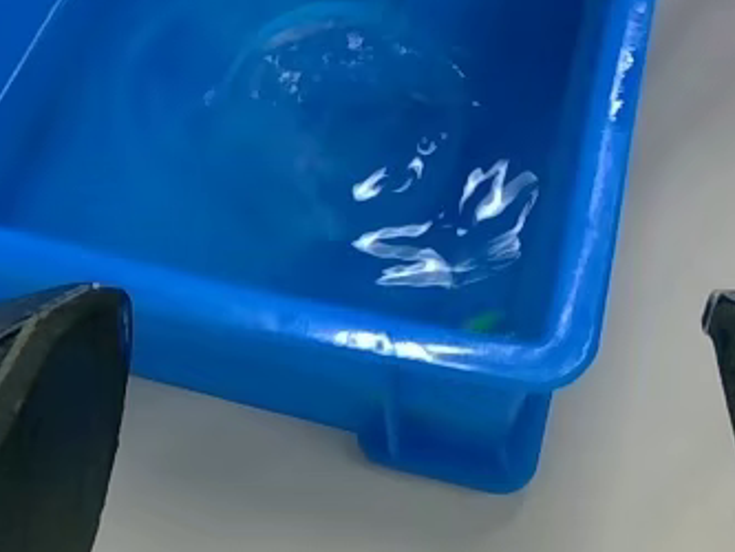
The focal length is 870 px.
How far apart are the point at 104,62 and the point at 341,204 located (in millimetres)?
92

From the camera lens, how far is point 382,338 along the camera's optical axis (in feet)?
0.542

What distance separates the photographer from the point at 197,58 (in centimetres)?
28.0

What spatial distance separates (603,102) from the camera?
19.3 cm

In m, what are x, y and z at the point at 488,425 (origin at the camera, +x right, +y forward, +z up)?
(0.027, 0.195, -0.034)

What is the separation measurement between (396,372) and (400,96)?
11.2cm

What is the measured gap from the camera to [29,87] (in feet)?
0.871

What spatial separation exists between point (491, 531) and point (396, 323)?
7.4cm

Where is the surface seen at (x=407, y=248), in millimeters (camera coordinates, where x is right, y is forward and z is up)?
(11, 245, 7)

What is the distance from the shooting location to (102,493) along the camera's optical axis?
87 mm

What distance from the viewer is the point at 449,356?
162 mm

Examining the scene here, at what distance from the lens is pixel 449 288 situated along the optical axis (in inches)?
9.35

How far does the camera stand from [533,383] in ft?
0.525

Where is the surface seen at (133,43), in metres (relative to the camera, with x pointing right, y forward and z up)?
(-0.075, 0.284, 0.074)

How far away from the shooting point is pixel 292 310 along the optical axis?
170mm
